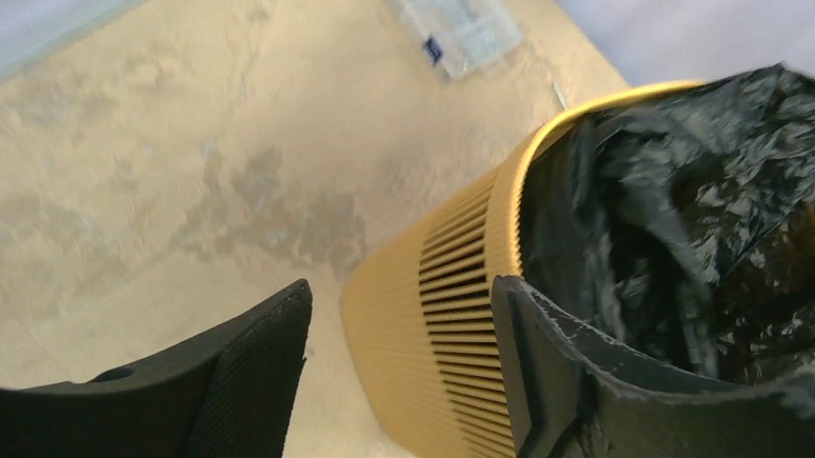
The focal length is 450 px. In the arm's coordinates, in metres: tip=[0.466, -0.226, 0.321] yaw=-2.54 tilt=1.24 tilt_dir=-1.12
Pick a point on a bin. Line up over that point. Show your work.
Bin: at (415, 310)
Going straight down, the gripper lands at: (284, 343)
Offset right in the picture ~ 0.050 m
Offset up in the picture ~ 0.009 m
Picture right, in the arm's axes = (cos(yaw), sin(yaw)) = (cos(-2.54), sin(-2.54)) = (-0.824, -0.566)
Picture up, in the arm's axes = (-sin(yaw), cos(yaw)) = (0.566, -0.824)
Move = offset right * picture right + offset up * picture up = 0.050 * (-0.824, -0.566) + 0.009 * (0.566, -0.824) = (-0.036, -0.036) m
New position = tip + move = (0.466, -0.226) + (-0.036, -0.036) = (0.430, -0.262) m
Distance to move = sqrt((-0.036)**2 + (-0.036)**2) = 0.051 m
Lined up before the move (within 0.02 m)? 0.051 >= 0.02, so no
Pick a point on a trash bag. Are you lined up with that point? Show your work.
Trash bag: at (670, 279)
Going straight down, the gripper lands at: (284, 343)
Offset right in the picture ~ 0.105 m
Offset up in the picture ~ 0.008 m
Picture right, in the arm's axes = (cos(yaw), sin(yaw)) = (cos(-2.54), sin(-2.54)) = (-0.824, -0.566)
Picture up, in the arm's axes = (-sin(yaw), cos(yaw)) = (0.566, -0.824)
Move = offset right * picture right + offset up * picture up = 0.105 * (-0.824, -0.566) + 0.008 * (0.566, -0.824) = (-0.082, -0.066) m
New position = tip + move = (0.466, -0.226) + (-0.082, -0.066) = (0.384, -0.292) m
Distance to move = sqrt((-0.082)**2 + (-0.066)**2) = 0.105 m
Lined up (within 0.02 m)? 0.105 >= 0.02, so no
